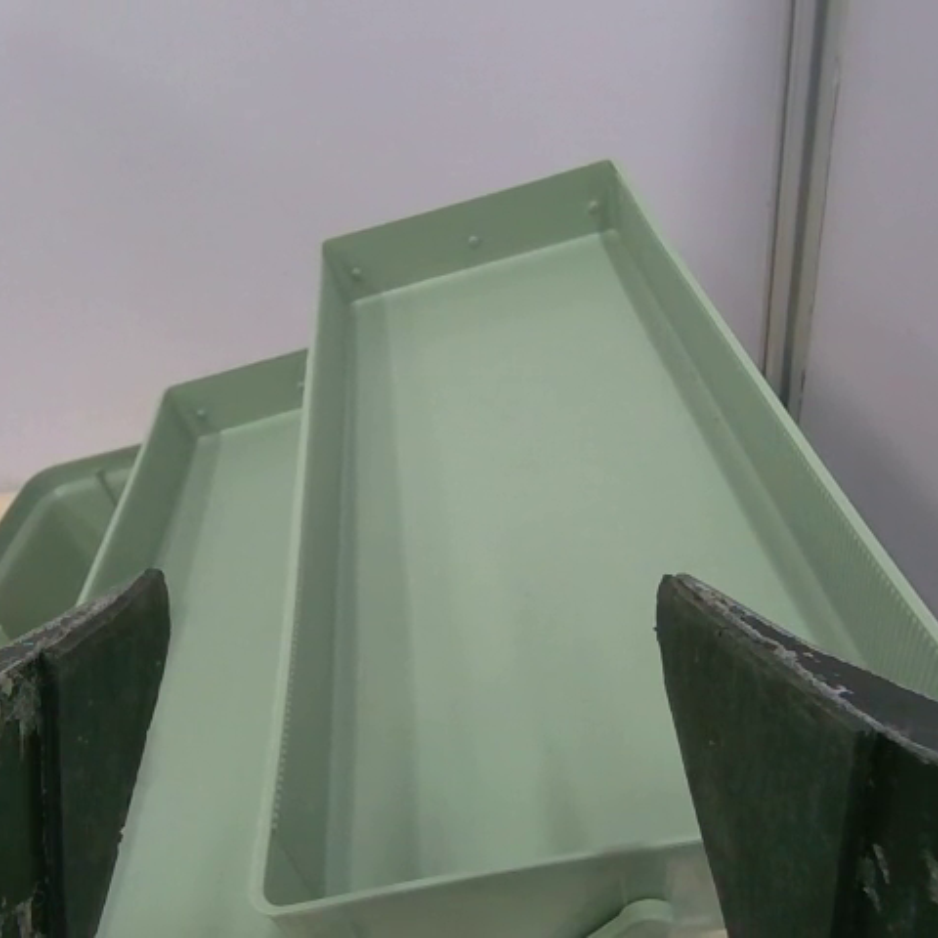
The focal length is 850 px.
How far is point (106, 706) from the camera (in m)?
0.12
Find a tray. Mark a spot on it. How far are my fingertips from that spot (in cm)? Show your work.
Where the fingertips would meet: pixel (409, 592), depth ≈ 14.9 cm
Tray: pixel (555, 454), depth ≈ 34.4 cm
Forward = object depth - fingertip depth = 34.4 - 14.9 = 19.5 cm
Right of the fingertips ≈ 5.4 cm
Down from the fingertips ≈ -2.9 cm
Distance = √(forward² + right² + down²) = √(19.5² + 5.4² + (-2.9)²) = 20.4 cm
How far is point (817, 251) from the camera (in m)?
0.69
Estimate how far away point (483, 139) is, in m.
0.65
